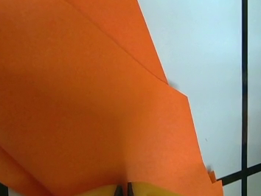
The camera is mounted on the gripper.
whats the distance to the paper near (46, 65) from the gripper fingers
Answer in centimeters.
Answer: 4.9
